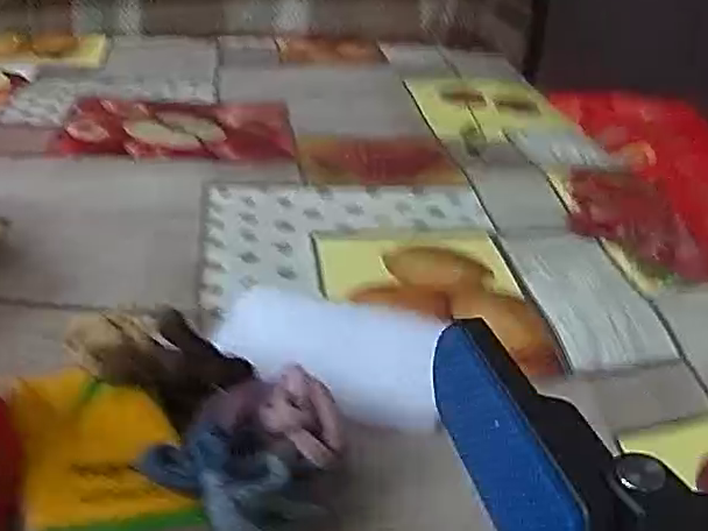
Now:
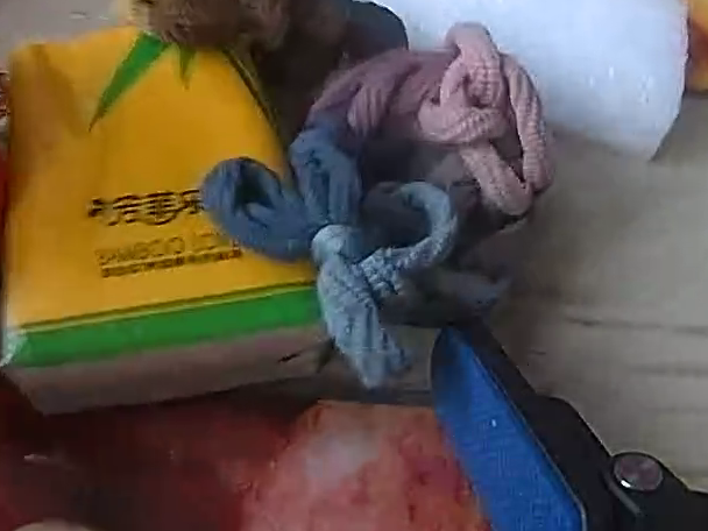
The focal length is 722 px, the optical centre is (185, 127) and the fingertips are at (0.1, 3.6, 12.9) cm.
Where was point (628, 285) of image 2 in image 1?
[415, 507]
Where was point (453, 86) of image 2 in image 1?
[282, 399]
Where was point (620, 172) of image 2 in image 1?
[406, 445]
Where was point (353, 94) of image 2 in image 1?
[220, 406]
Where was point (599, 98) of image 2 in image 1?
[387, 403]
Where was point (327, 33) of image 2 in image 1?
[204, 376]
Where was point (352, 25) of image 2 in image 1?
[219, 371]
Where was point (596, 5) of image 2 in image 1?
[390, 346]
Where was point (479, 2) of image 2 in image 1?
[303, 352]
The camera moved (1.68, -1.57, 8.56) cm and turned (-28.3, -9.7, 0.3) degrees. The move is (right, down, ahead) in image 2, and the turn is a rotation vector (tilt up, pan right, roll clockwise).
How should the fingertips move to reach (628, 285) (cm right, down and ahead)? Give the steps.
Match in image 1: (415, 507)
Lens distortion: too large to triangulate
Depth by eye ≈ 11.7 cm
Right of the camera ≈ 8.5 cm
Down from the camera ≈ 3.0 cm
Offset = (right, down, depth) - fingertips = (8.5, 3.0, 11.7) - (0.1, 3.6, 12.9) = (8.4, -0.6, -1.2) cm
If I closed now, would that point be between the fingertips? no
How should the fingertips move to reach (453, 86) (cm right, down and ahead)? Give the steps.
Match in image 1: (282, 399)
Lens distortion: too large to triangulate
Depth by eye ≈ 11.1 cm
Right of the camera ≈ 4.3 cm
Down from the camera ≈ -0.7 cm
Offset = (right, down, depth) - fingertips = (4.3, -0.7, 11.1) - (0.1, 3.6, 12.9) = (4.2, -4.3, -1.8) cm
If I closed now, would that point be between the fingertips? no
